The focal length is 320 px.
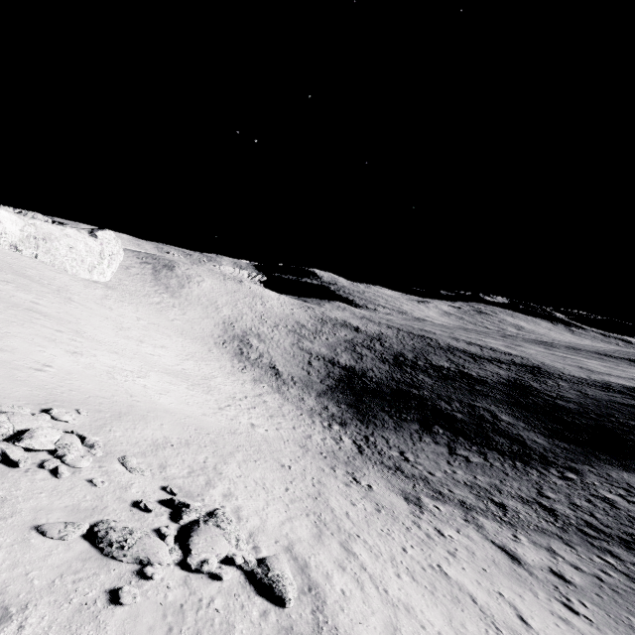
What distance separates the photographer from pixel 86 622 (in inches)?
247

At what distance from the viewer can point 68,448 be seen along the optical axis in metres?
11.5

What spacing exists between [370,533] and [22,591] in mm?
13449

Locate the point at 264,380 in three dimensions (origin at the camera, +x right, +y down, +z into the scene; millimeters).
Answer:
(-7931, 9413, 47438)

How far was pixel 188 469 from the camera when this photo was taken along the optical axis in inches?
588

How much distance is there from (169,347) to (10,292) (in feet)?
57.2

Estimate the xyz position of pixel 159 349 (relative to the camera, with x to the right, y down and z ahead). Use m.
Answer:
(-17.83, 3.63, 35.78)

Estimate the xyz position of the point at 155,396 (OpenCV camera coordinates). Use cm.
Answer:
(-1130, 550, 2212)

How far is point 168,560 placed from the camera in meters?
8.54

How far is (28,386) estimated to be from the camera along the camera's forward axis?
1446 centimetres

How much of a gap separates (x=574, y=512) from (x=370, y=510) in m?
16.5

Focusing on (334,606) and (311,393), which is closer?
(334,606)

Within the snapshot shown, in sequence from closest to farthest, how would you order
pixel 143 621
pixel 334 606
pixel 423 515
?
pixel 143 621 → pixel 334 606 → pixel 423 515

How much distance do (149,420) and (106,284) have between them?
39.3 m

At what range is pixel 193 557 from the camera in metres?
9.04

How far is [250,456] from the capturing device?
2072 cm

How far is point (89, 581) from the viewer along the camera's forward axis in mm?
7168

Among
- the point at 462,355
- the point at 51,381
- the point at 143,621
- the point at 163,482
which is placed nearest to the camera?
the point at 143,621

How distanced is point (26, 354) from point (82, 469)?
9.88 metres

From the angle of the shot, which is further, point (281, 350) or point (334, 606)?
point (281, 350)

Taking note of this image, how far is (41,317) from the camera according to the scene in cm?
2261

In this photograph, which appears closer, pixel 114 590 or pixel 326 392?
pixel 114 590

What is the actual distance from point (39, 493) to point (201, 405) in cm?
1726
